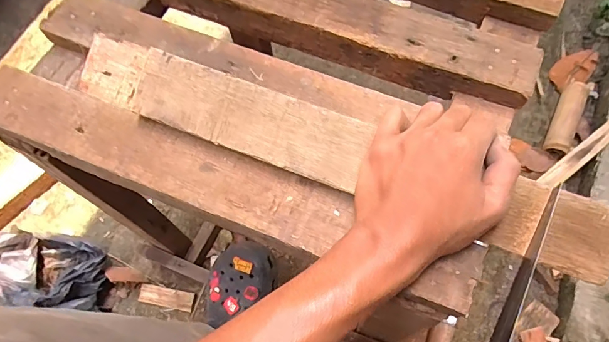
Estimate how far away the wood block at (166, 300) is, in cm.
73.7
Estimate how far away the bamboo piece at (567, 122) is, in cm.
84.8
